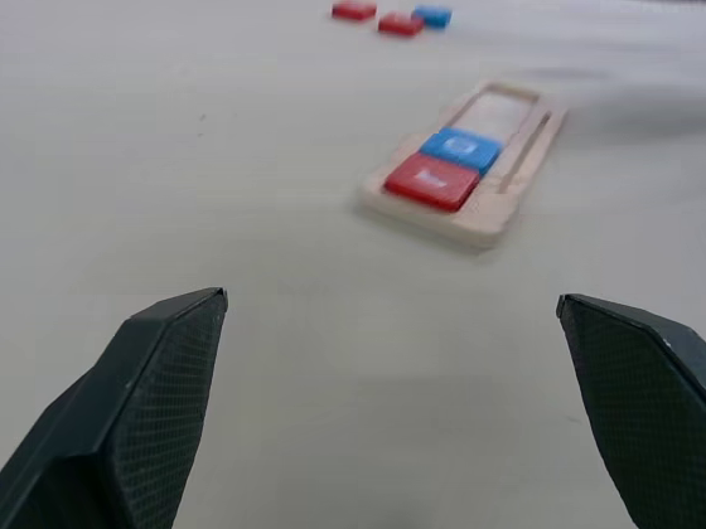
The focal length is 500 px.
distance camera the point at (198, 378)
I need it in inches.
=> About 3 in
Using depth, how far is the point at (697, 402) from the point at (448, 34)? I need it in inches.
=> About 16 in
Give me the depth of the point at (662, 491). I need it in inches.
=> About 3 in
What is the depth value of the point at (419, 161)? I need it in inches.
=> About 8 in
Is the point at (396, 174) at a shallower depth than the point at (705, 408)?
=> No
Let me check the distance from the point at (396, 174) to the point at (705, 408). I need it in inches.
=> About 6 in
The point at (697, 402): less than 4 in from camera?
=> Yes
